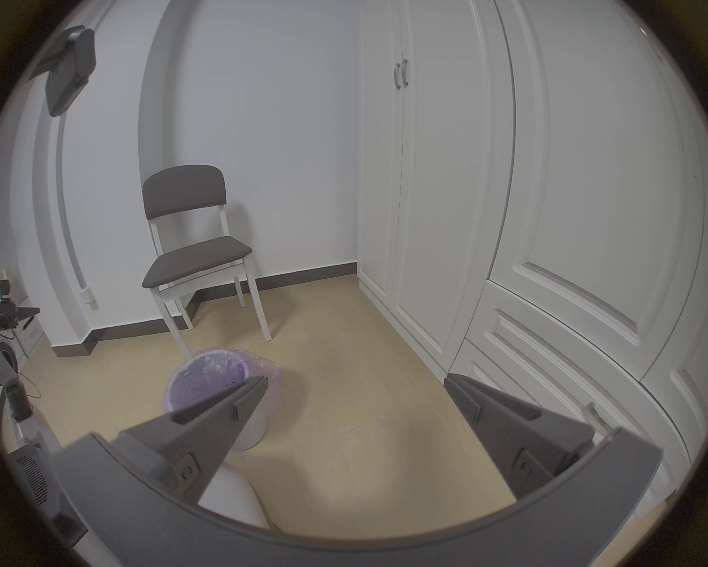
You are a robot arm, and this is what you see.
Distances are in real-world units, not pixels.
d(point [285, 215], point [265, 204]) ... 13.7 centimetres
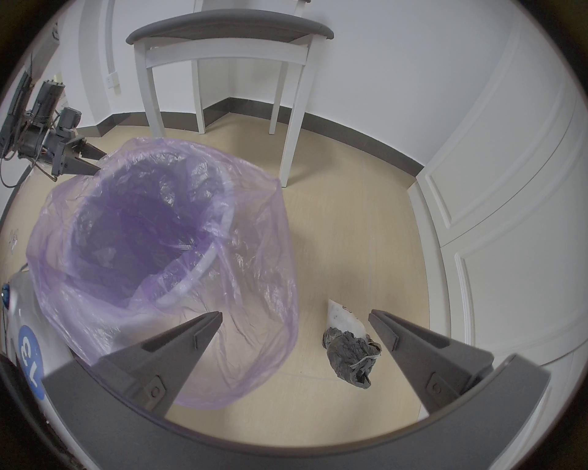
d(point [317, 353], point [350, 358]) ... 13.9 centimetres
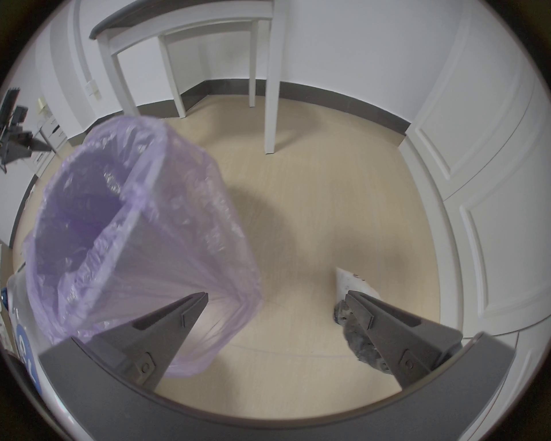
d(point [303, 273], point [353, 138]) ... 58.4 centimetres
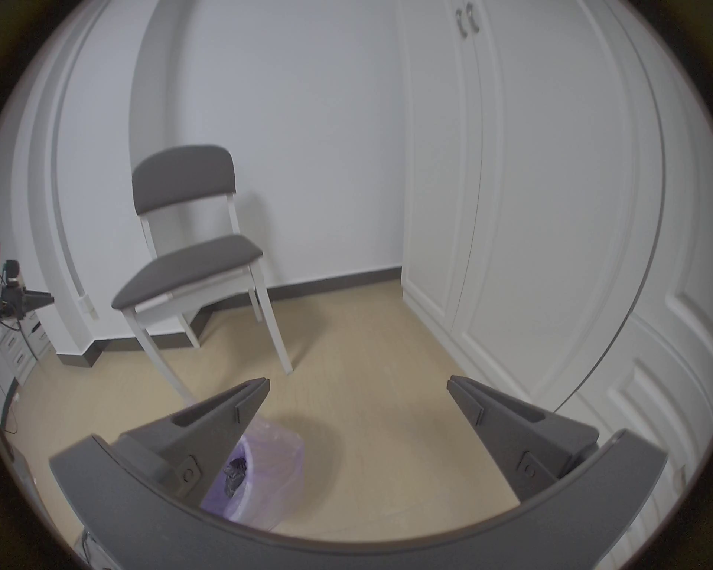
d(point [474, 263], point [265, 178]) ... 89.4 centimetres
